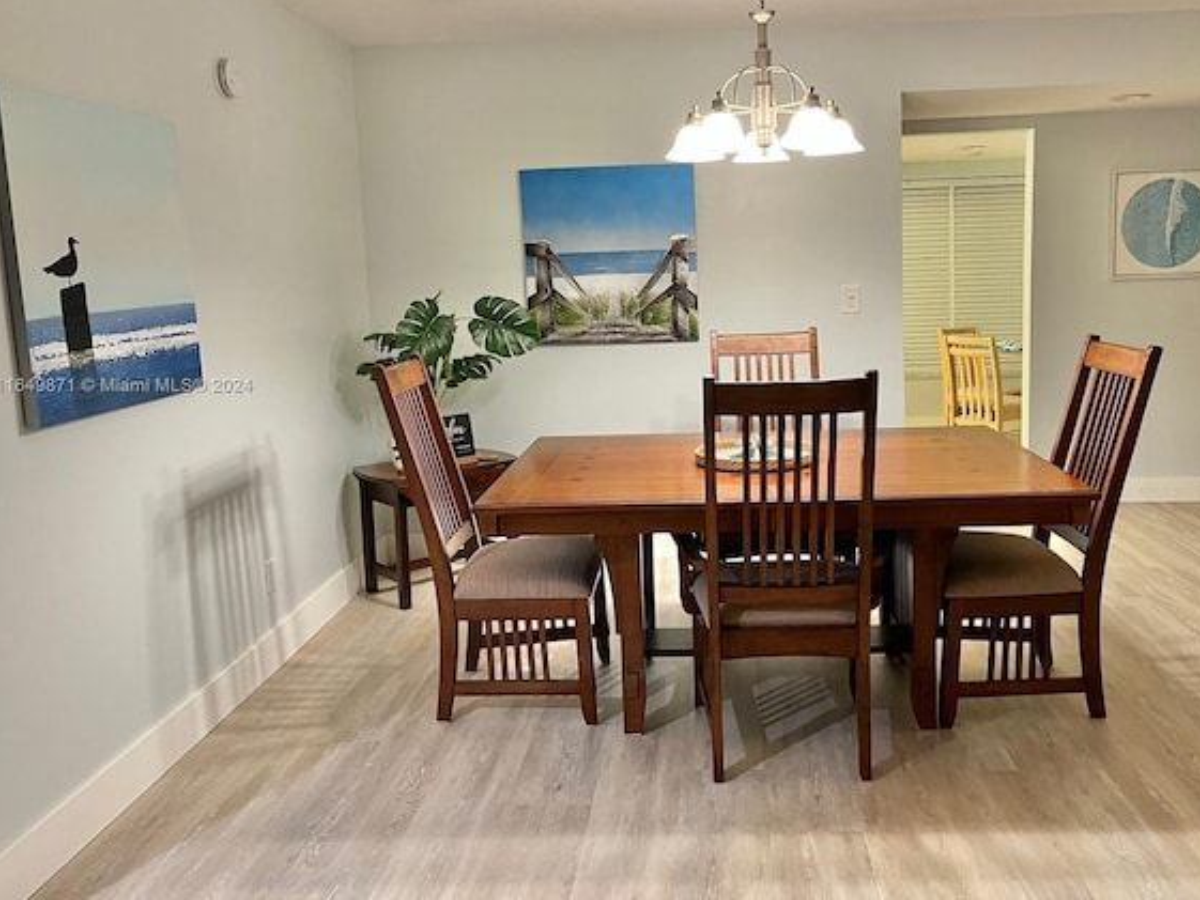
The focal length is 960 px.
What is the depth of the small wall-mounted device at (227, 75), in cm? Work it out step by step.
Edge pixels: (225, 56), (228, 100)
Physical span ≈ 13.4 cm
Apparent span = √((228 − 225)² + (100 − 56)²) = 44 px
Depth = focal length × physical span ÷ apparent span = 960 × 13.4 ÷ 44 = 292.4 cm
